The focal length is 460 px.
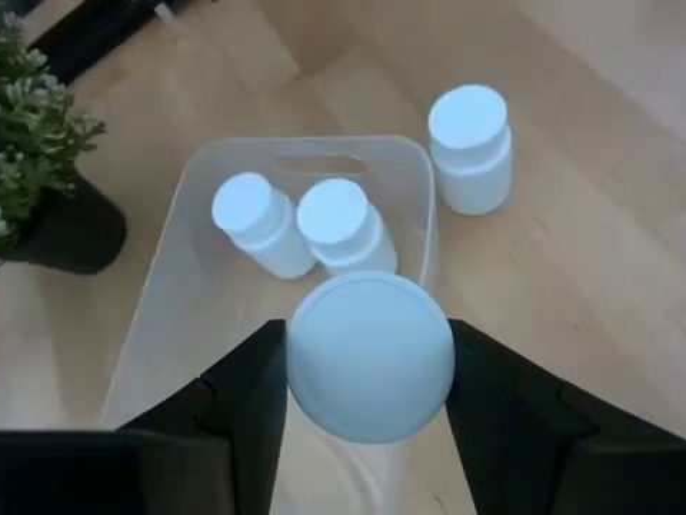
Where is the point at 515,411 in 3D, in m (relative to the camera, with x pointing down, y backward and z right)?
(0.023, -0.072, 0.026)

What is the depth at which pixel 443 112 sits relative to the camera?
9.08 inches

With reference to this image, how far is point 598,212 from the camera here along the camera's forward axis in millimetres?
258

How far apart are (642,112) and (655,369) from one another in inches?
5.62

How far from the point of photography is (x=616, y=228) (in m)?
0.252

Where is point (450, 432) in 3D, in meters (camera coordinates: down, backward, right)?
(0.090, -0.240, 0.055)

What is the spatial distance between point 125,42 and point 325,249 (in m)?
0.383

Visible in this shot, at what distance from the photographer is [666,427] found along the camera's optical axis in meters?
0.215

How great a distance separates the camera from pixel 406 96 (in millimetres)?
325

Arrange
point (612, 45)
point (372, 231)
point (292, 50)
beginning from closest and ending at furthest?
point (372, 231) → point (612, 45) → point (292, 50)

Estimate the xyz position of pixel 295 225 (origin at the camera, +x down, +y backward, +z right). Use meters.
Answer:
(-0.018, -0.257, -0.027)

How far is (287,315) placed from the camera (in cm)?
29.1

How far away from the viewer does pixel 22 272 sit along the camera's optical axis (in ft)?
1.258

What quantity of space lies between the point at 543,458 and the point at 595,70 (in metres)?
0.290

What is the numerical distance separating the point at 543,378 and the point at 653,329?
192 millimetres

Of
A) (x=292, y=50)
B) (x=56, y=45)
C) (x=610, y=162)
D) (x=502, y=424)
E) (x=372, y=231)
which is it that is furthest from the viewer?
(x=56, y=45)

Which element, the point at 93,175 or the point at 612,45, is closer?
the point at 612,45

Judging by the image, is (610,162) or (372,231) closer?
(372,231)

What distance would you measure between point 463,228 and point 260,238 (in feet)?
0.390

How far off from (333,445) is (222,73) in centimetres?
31.3

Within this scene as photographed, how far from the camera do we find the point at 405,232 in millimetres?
287

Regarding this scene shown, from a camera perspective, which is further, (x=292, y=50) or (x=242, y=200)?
(x=292, y=50)

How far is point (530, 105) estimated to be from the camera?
293 mm
